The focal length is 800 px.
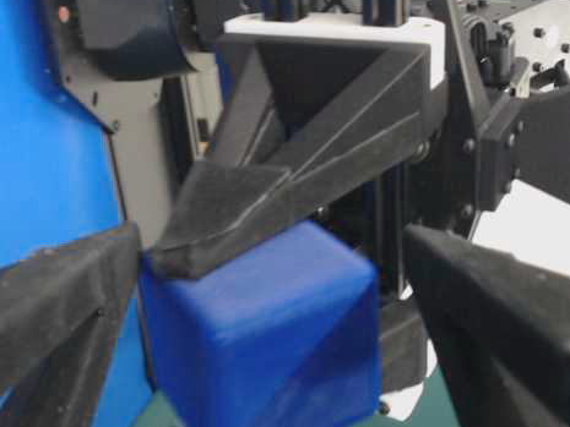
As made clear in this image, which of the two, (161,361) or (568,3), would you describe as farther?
(568,3)

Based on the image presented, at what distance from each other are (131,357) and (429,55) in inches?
22.23

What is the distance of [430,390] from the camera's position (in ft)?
2.484

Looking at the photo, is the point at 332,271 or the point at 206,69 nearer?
the point at 332,271

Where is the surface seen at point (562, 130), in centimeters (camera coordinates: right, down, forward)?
(8.8, -2.7, 25.3)

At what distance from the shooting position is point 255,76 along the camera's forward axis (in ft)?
0.673

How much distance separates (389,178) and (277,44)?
0.049 metres

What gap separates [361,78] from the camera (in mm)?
190

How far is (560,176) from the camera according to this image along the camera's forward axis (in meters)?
0.257

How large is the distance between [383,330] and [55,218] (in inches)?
16.76

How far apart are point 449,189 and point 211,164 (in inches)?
3.74

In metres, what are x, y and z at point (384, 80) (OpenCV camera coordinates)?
(0.023, -0.031, 0.187)

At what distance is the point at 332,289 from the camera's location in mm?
156

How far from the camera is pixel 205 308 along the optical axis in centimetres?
15.0

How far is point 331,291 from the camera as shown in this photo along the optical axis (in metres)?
0.156

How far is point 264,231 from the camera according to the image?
16.9 cm

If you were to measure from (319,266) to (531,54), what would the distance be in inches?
8.94

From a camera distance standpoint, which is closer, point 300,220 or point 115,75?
point 300,220

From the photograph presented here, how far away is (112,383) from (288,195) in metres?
0.546

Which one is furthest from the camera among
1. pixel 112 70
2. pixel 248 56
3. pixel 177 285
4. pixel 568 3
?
pixel 112 70

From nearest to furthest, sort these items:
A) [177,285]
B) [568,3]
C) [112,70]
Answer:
1. [177,285]
2. [568,3]
3. [112,70]

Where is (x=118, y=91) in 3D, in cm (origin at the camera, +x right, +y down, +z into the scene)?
(-13.3, -9.8, 63.5)

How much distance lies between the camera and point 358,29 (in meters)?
0.203
